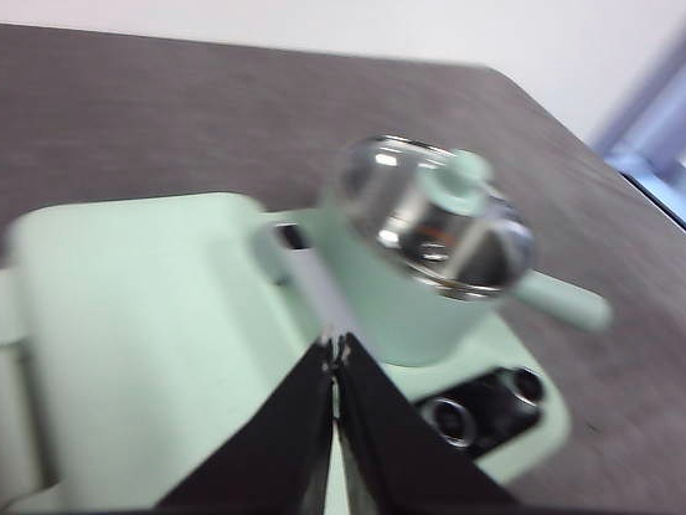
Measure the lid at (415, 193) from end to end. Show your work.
Actual size ≈ 15.1 cm
Edge pixels: (350, 145), (521, 273)
Apparent size = √((521 − 350)² + (273 − 145)²) = 214 px
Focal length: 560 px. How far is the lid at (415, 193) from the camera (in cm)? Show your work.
Depth = focal length × actual size / apparent size = 560 × 15.1 / 214 = 39.5 cm
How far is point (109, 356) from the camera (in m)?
0.29
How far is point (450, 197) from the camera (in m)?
0.38
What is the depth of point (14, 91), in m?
0.54
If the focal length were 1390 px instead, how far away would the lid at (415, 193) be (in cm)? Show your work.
Depth = focal length × actual size / apparent size = 1390 × 15.1 / 214 = 98.1 cm
